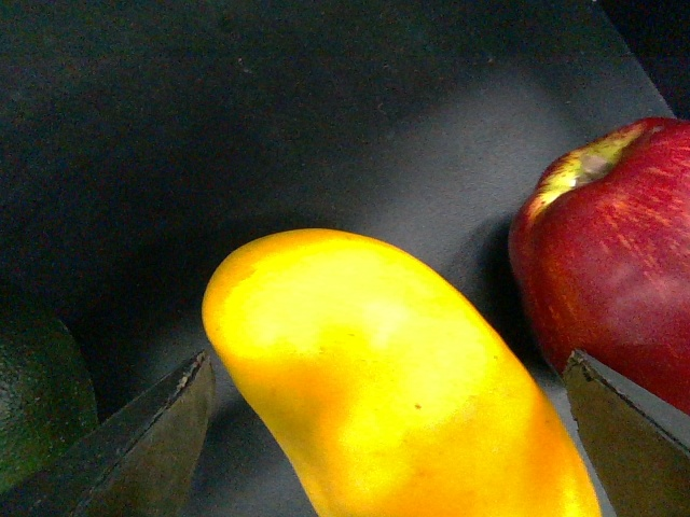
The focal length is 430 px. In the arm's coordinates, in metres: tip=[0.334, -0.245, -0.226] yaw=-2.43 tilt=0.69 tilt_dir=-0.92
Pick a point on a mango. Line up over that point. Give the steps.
Mango: pixel (377, 400)
Where the gripper would land: (379, 359)
Error right in the image ≈ -0.001 m
Error up in the image ≈ -0.007 m
Image right, in the arm's axes = (cos(yaw), sin(yaw)) = (cos(-2.43), sin(-2.43)) = (-0.757, -0.653)
Image up, in the arm's axes = (-sin(yaw), cos(yaw)) = (0.653, -0.757)
Move = error right * image right + error up * image up = -0.001 * (-0.757, -0.653) + (-0.007) * (0.653, -0.757) = (-0.004, 0.006) m
Target = tip + move = (0.334, -0.245) + (-0.004, 0.006) = (0.330, -0.239) m
Distance to move = sqrt((-0.004)^2 + 0.006^2) = 0.007 m
Already lined up (within 0.02 m)? 0.007 < 0.02, so yes
